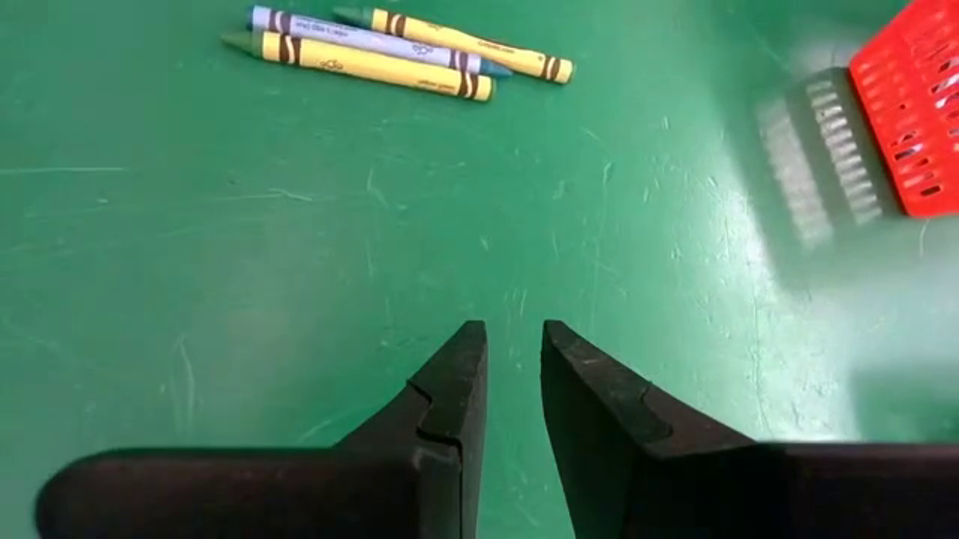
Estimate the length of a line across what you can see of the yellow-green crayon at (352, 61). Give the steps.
Real size ≈ 9.1 cm
Edge pixels: (222, 37), (493, 88)
Apparent size = sqrt((493 - 222)^2 + (88 - 37)^2) = 276 px
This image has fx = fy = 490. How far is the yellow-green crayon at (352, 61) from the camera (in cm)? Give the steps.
Distance = focal length * real size / apparent size = 490 * 9.1 / 276 = 16.2 cm
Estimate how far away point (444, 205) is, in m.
0.165
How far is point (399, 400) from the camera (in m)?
0.070
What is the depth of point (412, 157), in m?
0.166
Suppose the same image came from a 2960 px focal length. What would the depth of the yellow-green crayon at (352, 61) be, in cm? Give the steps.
Distance = focal length * real size / apparent size = 2960 * 9.1 / 276 = 97.6 cm
